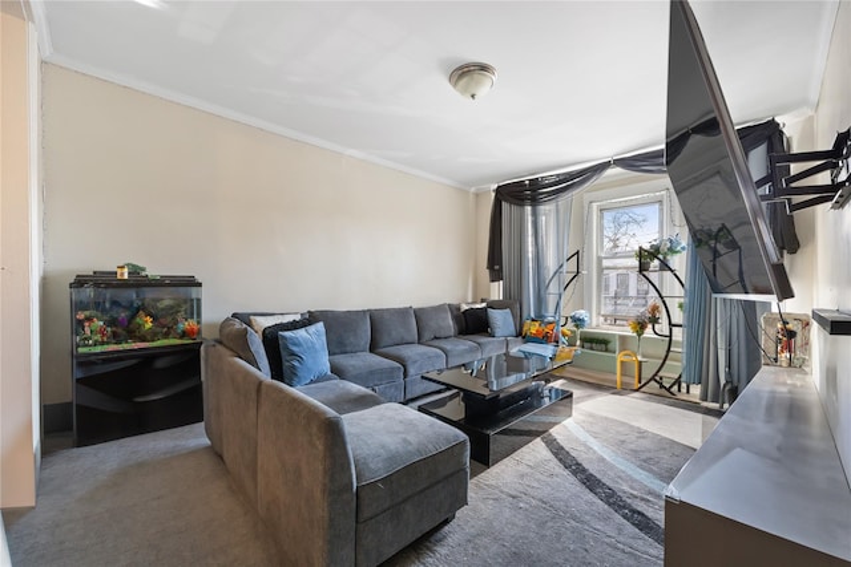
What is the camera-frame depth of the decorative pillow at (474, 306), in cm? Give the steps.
Edges: (459, 307), (487, 303)
Actual size parallel to the image plane ≈ 37.6 cm
Size in pixels = √((487 − 459)² + (307 − 303)²) = 28 px
Focal length ≈ 360 px
Depth = focal length × actual size ÷ size in pixels = 360 × 37.6 ÷ 28 = 483.4 cm
